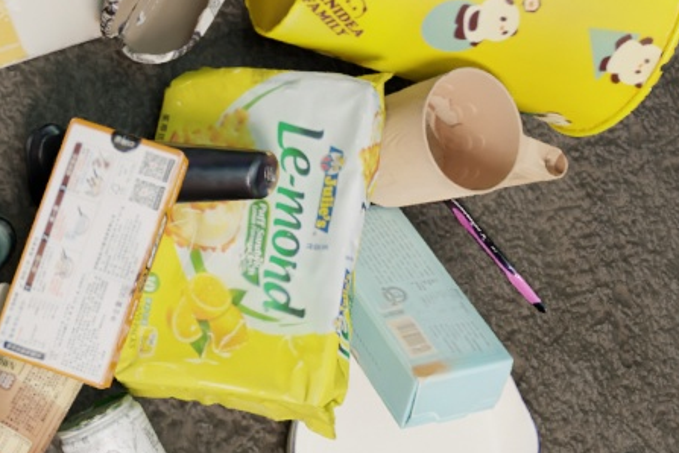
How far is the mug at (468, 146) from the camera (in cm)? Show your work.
Opposite edges: (368, 199), (567, 159)
Real span across the line of sight: about 14.1 cm
Apparent span = sqrt((567 - 368)^2 + (199 - 159)^2) = 203 px
Focal length: about 1390 px
Distance = focal length * real span / apparent span = 1390 * 14.1 / 203 = 96.5 cm
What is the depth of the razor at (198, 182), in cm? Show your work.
Opposite edges: (25, 163), (277, 163)
Real span across the line of sight: about 16.4 cm
Apparent span = 277 - 25 = 252 px
Distance = focal length * real span / apparent span = 1390 * 16.4 / 252 = 90.5 cm
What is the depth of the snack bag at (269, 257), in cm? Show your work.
Opposite edges: (286, 69), (227, 408)
Real span across the line of sight: about 22.9 cm
Apparent span = sqrt((286 - 227)^2 + (408 - 69)^2) = 344 px
Distance = focal length * real span / apparent span = 1390 * 22.9 / 344 = 92.5 cm
